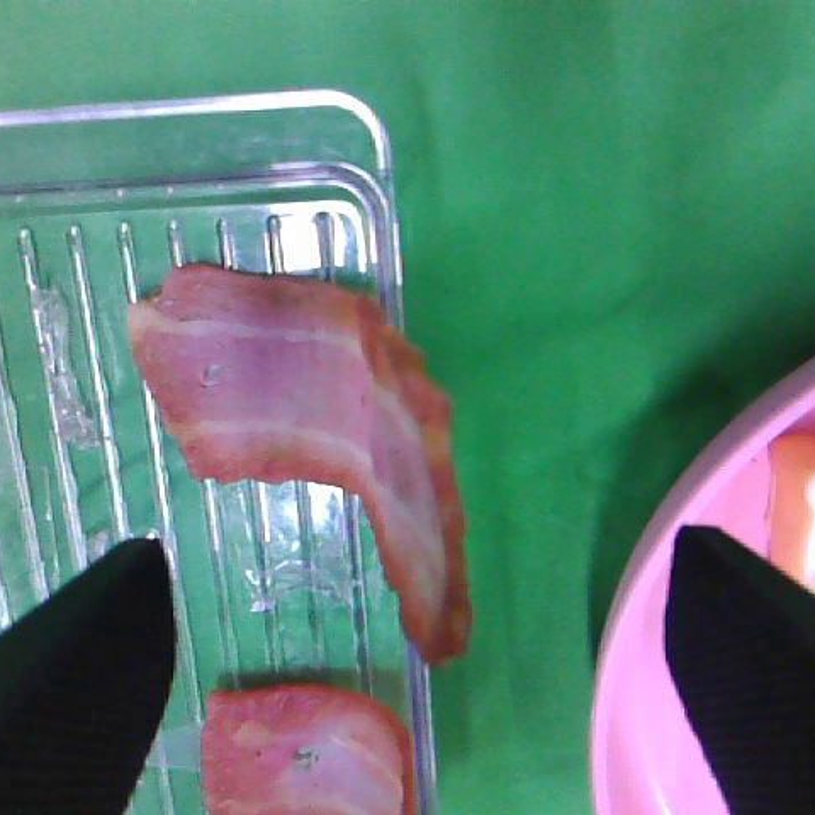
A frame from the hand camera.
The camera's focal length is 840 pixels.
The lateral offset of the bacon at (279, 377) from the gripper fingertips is 2.9 centimeters left.
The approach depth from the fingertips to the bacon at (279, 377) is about 7.2 centimeters.
